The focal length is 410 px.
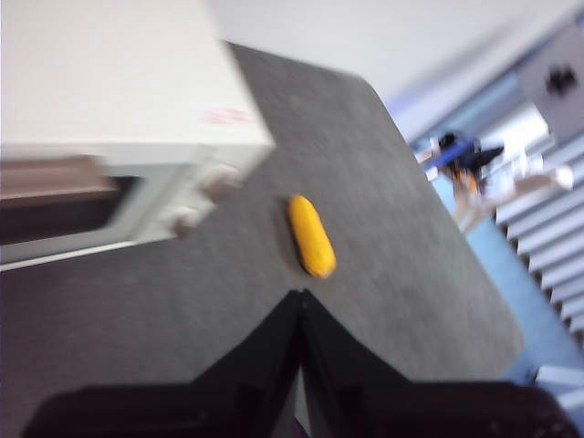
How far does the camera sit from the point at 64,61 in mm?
264

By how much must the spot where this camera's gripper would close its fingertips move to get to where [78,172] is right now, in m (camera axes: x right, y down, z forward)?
(-0.132, -0.058, 0.126)

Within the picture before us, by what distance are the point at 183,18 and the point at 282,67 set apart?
527mm

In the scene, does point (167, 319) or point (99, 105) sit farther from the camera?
point (167, 319)

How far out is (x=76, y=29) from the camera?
0.930 feet

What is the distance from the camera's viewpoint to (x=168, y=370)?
413mm

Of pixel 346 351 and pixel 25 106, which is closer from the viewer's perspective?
pixel 346 351

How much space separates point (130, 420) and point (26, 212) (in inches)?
11.81

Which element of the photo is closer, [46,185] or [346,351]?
[346,351]

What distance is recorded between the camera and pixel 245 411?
0.201 feet

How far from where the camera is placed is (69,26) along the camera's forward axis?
0.281 m

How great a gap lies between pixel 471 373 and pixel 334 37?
74.2 centimetres

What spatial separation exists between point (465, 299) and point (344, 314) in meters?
0.367

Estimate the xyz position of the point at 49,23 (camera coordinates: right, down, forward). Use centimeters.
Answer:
(-16.3, -12.9, 27.1)

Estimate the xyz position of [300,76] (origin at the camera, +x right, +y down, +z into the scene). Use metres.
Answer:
(0.004, -0.310, 0.897)

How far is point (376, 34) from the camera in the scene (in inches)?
39.09

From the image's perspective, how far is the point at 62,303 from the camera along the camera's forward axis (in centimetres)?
38.4

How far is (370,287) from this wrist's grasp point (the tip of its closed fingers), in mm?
576

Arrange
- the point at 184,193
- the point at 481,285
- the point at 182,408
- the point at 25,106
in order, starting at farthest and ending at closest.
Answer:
the point at 481,285
the point at 184,193
the point at 25,106
the point at 182,408

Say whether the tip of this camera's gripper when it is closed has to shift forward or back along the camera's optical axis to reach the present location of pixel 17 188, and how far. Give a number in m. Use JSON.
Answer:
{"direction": "forward", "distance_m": 0.101}

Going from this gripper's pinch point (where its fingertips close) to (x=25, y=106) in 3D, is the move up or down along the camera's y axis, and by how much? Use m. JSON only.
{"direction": "up", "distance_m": 0.093}

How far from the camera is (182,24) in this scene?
0.360 m

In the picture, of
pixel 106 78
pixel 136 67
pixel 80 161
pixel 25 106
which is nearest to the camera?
pixel 25 106

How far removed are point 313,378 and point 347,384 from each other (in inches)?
1.07

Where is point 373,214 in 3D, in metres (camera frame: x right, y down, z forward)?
(0.145, -0.009, 0.802)

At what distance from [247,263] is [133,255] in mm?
148

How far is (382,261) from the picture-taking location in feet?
2.435
